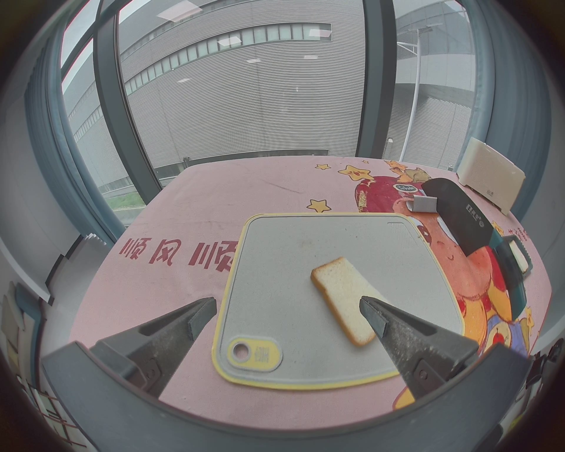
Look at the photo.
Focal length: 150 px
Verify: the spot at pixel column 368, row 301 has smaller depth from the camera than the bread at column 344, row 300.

Yes

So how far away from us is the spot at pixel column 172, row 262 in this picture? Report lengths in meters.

That's 0.182 m.

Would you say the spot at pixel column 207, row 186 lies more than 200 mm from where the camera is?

Yes

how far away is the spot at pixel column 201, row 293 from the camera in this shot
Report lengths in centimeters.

Roughly 15.1 cm.

